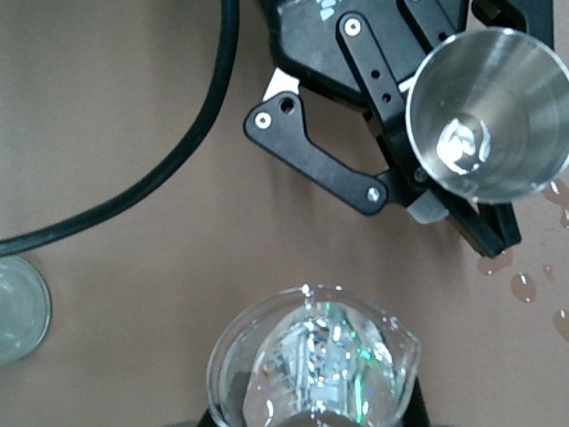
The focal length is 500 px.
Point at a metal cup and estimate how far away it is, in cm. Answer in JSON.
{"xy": [492, 103], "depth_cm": 16.9}
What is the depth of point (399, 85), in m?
0.16
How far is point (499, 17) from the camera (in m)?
0.18
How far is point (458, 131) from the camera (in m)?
0.18
